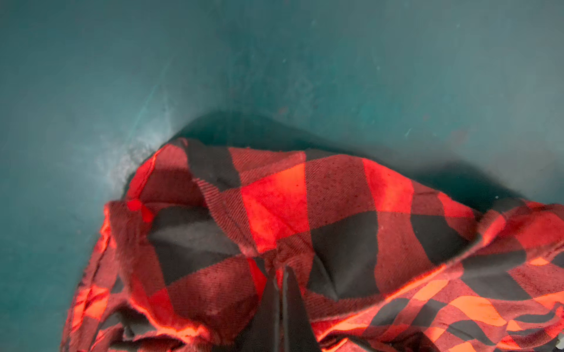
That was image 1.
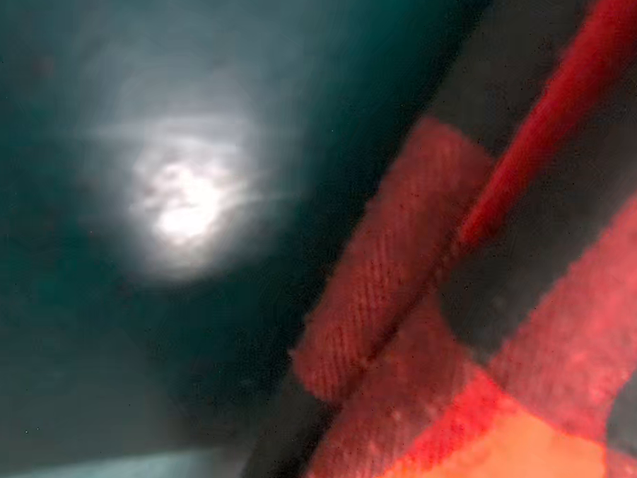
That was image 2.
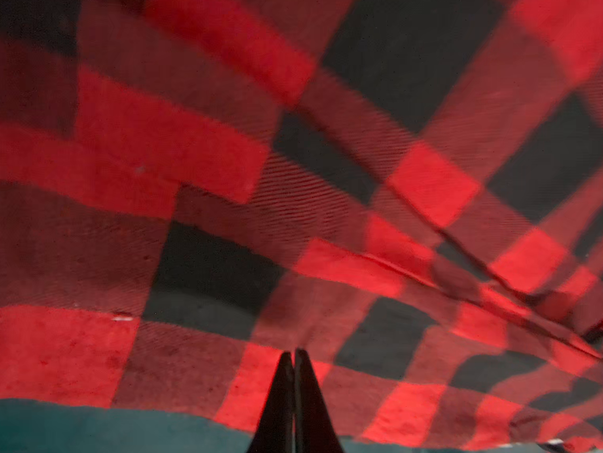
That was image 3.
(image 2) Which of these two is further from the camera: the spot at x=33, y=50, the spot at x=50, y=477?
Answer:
The spot at x=50, y=477
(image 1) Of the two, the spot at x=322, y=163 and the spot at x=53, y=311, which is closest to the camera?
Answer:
The spot at x=322, y=163
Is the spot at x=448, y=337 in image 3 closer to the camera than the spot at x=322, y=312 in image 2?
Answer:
No
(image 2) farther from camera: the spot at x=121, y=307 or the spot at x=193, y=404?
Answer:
The spot at x=193, y=404
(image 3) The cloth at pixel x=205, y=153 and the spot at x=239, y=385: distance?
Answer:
Approx. 9.7 cm
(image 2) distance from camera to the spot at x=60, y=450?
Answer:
Approx. 7.5 cm
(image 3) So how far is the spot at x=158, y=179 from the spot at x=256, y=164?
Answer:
Approx. 2.9 cm
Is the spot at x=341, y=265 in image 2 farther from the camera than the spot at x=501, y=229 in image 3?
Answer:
No
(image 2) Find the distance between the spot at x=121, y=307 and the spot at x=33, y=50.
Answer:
Approx. 3.4 cm
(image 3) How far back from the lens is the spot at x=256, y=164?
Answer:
Approx. 8.4 cm
